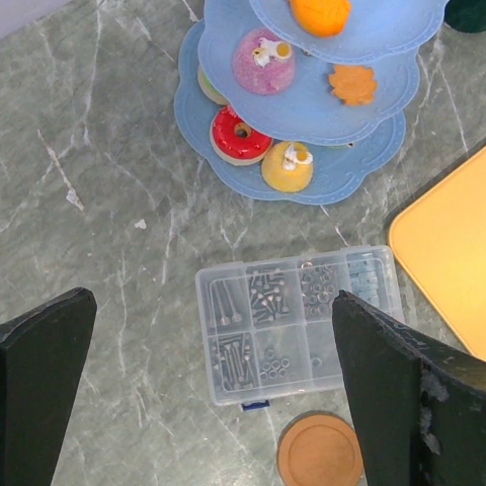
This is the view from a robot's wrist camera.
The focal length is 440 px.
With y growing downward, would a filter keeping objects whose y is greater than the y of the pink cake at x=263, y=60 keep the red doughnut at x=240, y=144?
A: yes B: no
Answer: A
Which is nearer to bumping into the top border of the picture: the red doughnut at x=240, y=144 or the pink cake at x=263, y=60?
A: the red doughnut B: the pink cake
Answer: B
